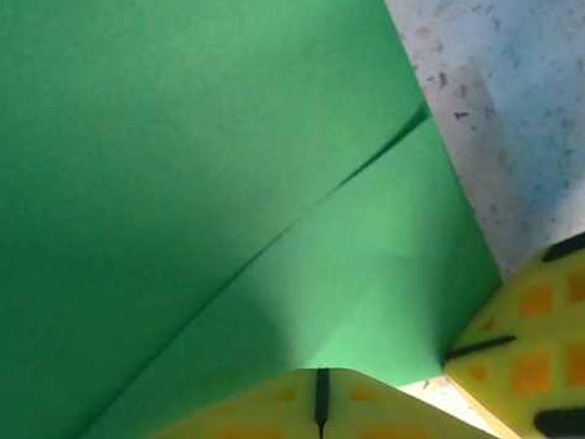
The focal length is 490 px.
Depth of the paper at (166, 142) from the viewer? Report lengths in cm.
8.0 centimetres

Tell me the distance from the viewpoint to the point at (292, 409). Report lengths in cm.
7.4 centimetres

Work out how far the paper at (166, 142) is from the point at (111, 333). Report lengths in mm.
33 millimetres

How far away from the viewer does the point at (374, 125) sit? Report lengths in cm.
9.9 centimetres

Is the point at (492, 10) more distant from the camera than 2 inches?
yes

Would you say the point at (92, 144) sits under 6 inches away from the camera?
yes

